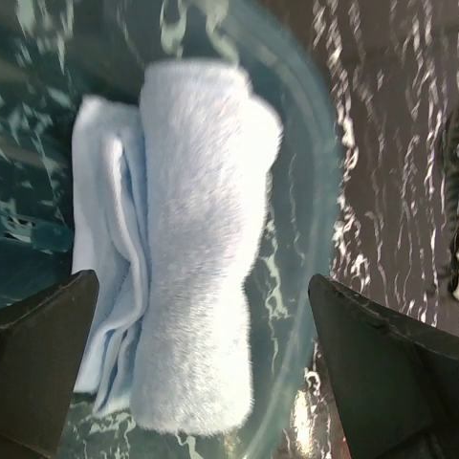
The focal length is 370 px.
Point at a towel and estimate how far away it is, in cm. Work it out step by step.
Location: (210, 133)
Edges: (201, 434), (212, 61)
Span in the image = √((212 − 201)² + (434 − 61)²) = 373 px
Real span ≈ 18.2 cm
Depth = focal length × real span / span in the image = 370 × 18.2 / 373 = 18.1 cm
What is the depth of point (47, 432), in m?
0.104
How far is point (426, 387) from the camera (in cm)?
7.1
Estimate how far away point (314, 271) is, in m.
0.348
